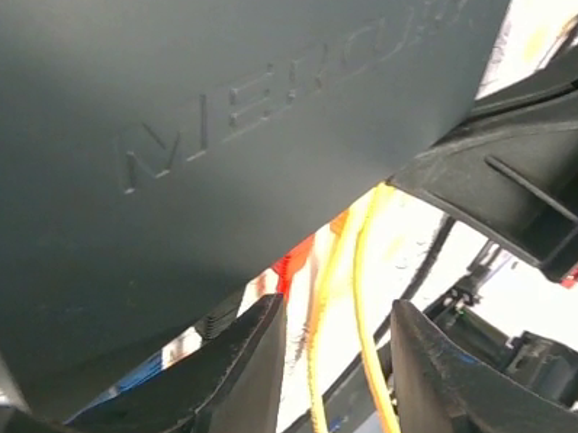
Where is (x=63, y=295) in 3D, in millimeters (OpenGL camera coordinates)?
(-37, -13, -97)

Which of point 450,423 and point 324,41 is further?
point 324,41

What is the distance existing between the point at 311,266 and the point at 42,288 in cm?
13.9

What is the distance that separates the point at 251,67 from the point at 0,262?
4.7 cm

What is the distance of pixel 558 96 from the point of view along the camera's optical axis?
19.9 cm

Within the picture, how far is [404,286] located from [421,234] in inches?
1.90

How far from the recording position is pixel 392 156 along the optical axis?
0.17 m

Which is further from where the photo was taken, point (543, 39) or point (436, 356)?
point (543, 39)

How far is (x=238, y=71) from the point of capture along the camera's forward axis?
93mm

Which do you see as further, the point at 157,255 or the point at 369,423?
the point at 369,423

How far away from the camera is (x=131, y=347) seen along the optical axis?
4.77 inches

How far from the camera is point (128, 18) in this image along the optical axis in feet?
0.24

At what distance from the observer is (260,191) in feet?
0.40

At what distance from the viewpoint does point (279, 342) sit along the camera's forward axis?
12.9cm

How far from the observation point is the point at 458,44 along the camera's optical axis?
0.16 metres

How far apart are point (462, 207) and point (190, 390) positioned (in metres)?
0.15

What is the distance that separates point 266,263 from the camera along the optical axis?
0.479 feet

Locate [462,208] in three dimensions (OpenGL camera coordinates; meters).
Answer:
(0.064, 0.003, -0.204)

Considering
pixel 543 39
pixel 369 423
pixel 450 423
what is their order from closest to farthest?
pixel 450 423 < pixel 543 39 < pixel 369 423

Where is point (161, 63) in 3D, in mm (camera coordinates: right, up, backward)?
(-17, 21, -81)

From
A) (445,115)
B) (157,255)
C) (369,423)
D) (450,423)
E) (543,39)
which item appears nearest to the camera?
(450,423)

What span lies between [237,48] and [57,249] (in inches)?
1.61

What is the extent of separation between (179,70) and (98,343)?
56mm
